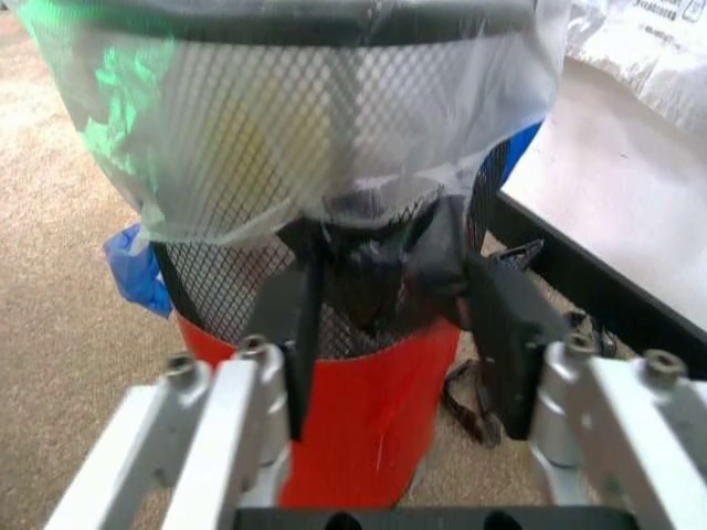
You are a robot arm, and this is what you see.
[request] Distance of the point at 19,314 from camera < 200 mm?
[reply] no
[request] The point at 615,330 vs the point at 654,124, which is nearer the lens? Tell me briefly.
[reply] The nearer one is the point at 654,124.
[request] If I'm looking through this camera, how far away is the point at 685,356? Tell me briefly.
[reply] Around 325 mm.
